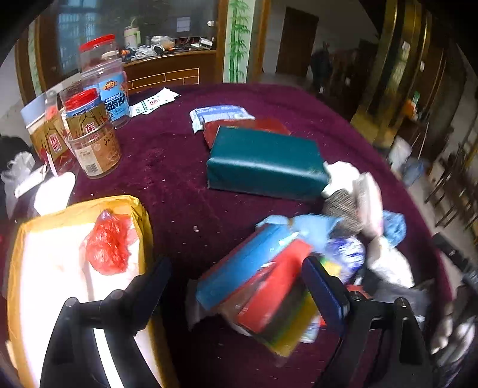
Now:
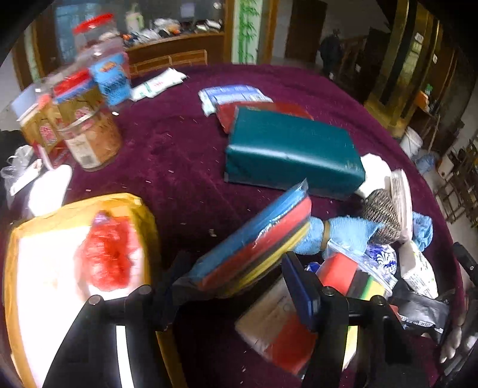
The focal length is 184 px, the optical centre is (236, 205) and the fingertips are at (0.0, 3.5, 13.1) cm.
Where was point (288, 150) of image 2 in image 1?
[257, 160]
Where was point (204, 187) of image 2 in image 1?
[189, 193]
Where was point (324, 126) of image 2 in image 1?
[296, 139]
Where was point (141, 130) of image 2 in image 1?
[138, 144]
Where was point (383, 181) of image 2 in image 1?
[351, 185]
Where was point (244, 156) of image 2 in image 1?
[220, 167]
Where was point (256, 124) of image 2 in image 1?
[233, 140]
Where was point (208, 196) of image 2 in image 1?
[193, 200]
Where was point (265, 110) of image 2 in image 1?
[242, 128]
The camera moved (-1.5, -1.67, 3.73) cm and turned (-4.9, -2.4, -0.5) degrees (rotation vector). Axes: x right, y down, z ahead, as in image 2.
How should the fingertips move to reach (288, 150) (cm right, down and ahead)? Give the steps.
In image 1: (257, 160)
Lens distortion: too large to triangulate
Estimated depth ≈ 15.9 cm
Right of the camera ≈ 4.8 cm
Down from the camera ≈ -5.1 cm
From the fingertips = (right, down, depth) − fingertips = (4.8, -5.1, 15.9) − (0.0, 3.5, 13.1) = (4.8, -8.6, 2.8) cm
If I closed now, would that point be between the fingertips? no
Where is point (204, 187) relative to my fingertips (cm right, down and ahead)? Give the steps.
In image 1: (189, 193)
Lens distortion: small
With the camera's turn undone = (189, 193) rotated by (4.9, 2.4, 0.5) degrees = (197, 177)
Disparity in y = 177 − 187 = -10 px
Pixels from centre = 177 − 205 = -28 px
Depth = (focal length × move down − pixels from centre × move ahead) ÷ disparity = (184 × (-1.67) − (-28) × 3.73) ÷ (-10) = (-307.28 − (-104.44)) ÷ (-10) = -202.84 ÷ (-10) = 20.3 cm
Right of the camera = (x − centre x) × depth ÷ focal length = (204 − 236) × 20.3 ÷ 184 = -3.5 cm
Down from the camera = (y − centre y) × depth ÷ focal length = (187 − 205) × 20.3 ÷ 184 = -2.0 cm
From the fingertips = (right, down, depth) − fingertips = (-3.5, -2.0, 20.3) − (0.0, 3.5, 13.1) = (-3.5, -5.5, 7.2) cm
If I closed now, would that point be between the fingertips? no
